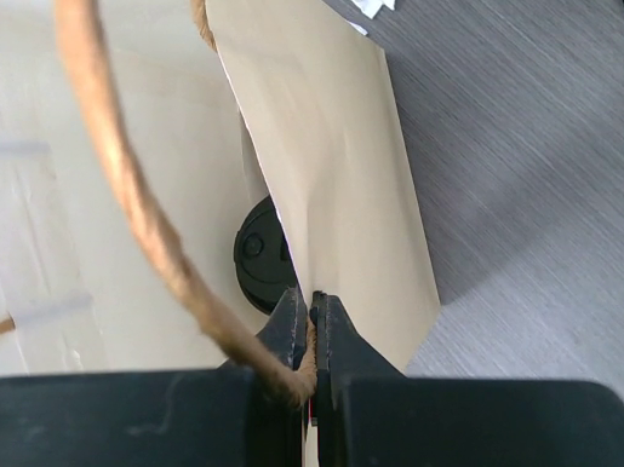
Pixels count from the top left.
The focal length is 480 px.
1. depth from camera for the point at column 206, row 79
32.4 centimeters
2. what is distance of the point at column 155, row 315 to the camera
26.8 centimeters
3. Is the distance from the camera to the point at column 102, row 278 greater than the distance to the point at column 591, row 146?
No
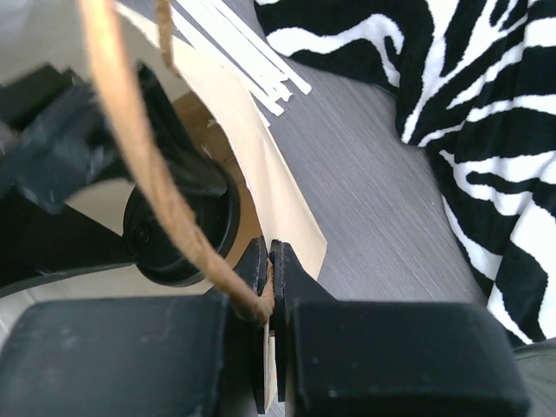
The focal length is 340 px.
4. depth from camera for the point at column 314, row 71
49.6 centimeters
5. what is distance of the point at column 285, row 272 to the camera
10.4 centimeters
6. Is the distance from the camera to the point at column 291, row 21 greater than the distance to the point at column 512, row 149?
Yes
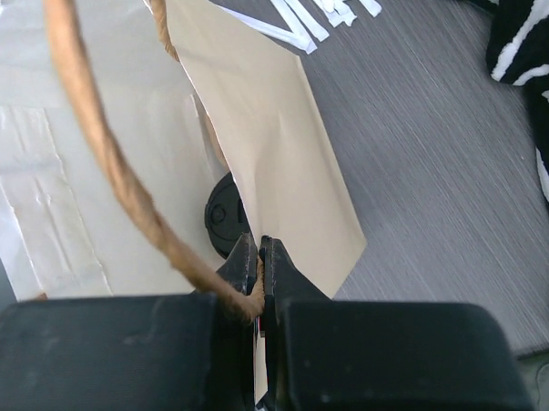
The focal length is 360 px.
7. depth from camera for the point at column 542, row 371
38.6 centimeters
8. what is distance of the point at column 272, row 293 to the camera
8.6 centimeters
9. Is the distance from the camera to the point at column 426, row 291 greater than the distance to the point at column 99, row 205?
Yes
